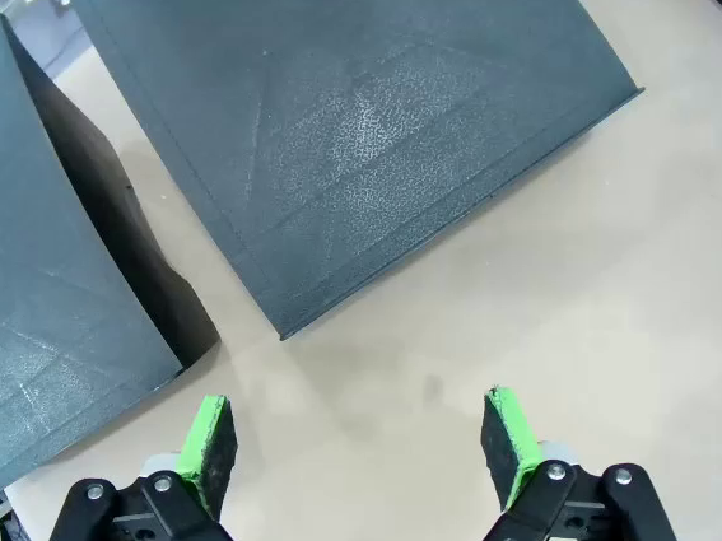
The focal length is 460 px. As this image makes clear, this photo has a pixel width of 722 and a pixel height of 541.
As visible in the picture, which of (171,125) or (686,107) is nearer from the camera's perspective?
(171,125)

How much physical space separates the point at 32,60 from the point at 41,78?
15 mm

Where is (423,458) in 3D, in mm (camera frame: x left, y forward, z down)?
(-35, 238, 104)

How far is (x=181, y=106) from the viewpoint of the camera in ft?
0.605

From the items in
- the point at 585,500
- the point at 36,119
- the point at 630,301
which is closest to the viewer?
the point at 585,500

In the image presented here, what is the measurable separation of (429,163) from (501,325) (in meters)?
0.102

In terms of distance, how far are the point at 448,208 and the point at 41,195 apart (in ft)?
0.639

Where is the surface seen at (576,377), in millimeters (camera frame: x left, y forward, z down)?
(-121, 234, 59)

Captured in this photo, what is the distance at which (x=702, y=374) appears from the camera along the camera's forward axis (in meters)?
0.223

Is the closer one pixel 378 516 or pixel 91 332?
pixel 91 332

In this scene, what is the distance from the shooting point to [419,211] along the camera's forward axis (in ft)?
0.633

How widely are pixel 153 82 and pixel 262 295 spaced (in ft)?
0.362

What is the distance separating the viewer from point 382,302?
251mm

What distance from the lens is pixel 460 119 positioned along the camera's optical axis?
0.190 metres

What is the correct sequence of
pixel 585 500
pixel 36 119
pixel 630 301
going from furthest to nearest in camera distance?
1. pixel 630 301
2. pixel 36 119
3. pixel 585 500

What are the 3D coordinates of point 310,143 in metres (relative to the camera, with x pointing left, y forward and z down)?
(0.021, 0.189, -0.054)

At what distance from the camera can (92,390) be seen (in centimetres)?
19.6

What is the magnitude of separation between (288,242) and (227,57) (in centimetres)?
8.8

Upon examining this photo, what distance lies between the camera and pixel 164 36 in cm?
18.0

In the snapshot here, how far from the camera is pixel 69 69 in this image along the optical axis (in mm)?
298

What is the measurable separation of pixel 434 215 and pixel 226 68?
11.3 cm

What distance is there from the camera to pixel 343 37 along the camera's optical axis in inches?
7.29
